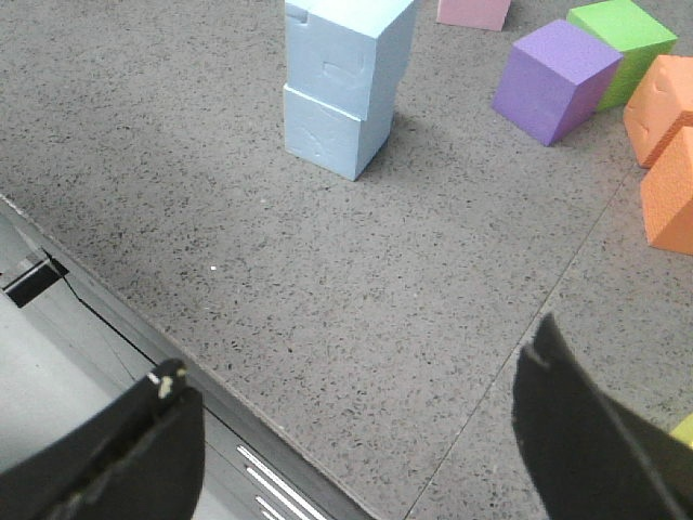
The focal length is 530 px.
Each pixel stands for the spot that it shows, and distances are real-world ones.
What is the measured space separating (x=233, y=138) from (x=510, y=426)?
0.28m

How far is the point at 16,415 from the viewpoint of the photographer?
1104 millimetres

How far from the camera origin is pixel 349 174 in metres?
0.39

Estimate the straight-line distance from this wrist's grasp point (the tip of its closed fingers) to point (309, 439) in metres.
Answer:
0.18

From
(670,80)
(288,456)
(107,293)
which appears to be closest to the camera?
(288,456)

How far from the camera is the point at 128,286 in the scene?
0.33 metres

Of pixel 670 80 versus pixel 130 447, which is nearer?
pixel 130 447

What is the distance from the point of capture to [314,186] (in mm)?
387

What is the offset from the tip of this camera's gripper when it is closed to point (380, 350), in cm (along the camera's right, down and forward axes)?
(1.9, 2.9, 19.8)

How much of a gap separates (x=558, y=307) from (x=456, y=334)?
7.1 centimetres

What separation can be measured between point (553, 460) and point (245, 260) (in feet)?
0.89

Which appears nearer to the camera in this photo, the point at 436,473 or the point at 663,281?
the point at 436,473

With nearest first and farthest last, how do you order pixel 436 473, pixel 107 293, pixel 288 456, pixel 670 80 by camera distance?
1. pixel 436 473
2. pixel 288 456
3. pixel 107 293
4. pixel 670 80

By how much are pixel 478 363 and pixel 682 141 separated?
0.20 m

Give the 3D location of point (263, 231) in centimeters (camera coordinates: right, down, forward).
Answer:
(-5.4, -1.1, 36.0)

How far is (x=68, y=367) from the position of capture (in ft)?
3.81

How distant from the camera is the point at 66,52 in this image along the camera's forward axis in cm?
45.7

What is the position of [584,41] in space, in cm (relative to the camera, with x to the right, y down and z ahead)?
(18.2, -15.5, 40.7)

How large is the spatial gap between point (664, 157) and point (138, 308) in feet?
1.20

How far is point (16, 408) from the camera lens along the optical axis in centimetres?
111.2

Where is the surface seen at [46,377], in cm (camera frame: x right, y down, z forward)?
(-63.4, 27.7, 114.9)

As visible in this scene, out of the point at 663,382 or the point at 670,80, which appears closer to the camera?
the point at 663,382

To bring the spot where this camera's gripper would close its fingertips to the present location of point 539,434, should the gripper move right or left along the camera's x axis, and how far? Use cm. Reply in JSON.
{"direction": "right", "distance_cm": 3.4}

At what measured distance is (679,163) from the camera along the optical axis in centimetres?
35.5

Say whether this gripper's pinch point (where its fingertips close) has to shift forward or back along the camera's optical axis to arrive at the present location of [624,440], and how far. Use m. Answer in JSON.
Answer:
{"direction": "back", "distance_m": 0.039}

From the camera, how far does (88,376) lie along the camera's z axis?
1152 mm

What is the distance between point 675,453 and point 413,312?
0.26 m
